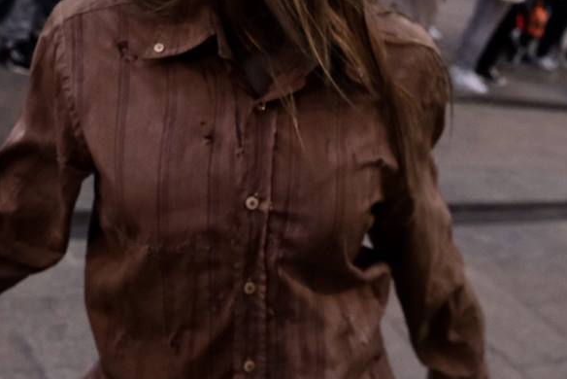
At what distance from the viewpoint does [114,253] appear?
1.36m

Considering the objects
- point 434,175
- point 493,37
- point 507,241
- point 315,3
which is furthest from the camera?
point 493,37

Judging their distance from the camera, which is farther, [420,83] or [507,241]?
[507,241]

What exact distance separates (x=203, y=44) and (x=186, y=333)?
404 mm

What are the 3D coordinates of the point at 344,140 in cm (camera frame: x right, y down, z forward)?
(9, -7, 130)

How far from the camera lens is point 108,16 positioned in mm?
1285

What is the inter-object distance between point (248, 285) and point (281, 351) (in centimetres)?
12

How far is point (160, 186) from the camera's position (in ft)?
4.10

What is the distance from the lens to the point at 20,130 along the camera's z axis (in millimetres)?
1336

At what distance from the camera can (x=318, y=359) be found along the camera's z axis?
1343mm

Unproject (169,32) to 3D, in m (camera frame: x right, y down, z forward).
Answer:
(-0.16, -0.22, 1.26)

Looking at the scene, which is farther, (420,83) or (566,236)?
(566,236)

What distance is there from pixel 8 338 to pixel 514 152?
14.3ft

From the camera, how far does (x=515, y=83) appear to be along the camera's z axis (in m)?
8.65

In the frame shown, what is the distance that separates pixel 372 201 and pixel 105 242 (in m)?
0.40

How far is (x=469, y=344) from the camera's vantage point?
1.61 meters

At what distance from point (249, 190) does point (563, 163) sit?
5825 millimetres

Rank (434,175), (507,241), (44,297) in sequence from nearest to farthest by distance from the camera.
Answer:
1. (434,175)
2. (44,297)
3. (507,241)

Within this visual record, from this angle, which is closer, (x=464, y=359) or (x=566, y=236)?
(x=464, y=359)

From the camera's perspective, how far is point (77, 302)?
3.41 m

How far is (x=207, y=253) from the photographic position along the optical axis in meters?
1.27

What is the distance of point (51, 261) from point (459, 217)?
3.96 meters

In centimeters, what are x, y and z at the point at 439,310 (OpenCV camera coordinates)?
(26, 20, 157)
